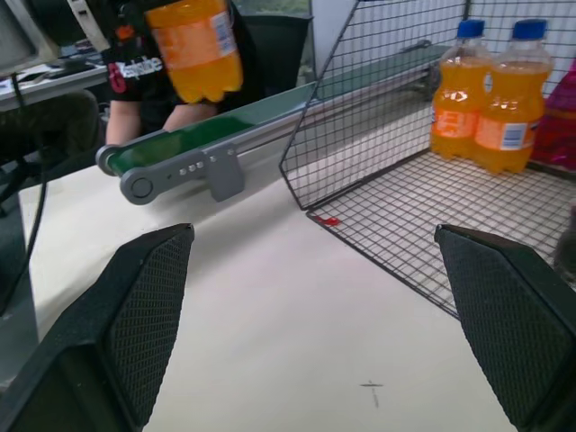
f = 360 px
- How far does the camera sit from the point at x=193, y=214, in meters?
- I'd estimate 0.430m.
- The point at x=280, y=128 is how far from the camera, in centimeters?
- Roughly 46.8cm.
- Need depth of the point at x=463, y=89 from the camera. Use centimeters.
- Looks like 41.3cm.
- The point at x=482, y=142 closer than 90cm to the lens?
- Yes.
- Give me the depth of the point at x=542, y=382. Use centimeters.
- Maybe 6.1cm.
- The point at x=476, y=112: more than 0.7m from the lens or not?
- No.
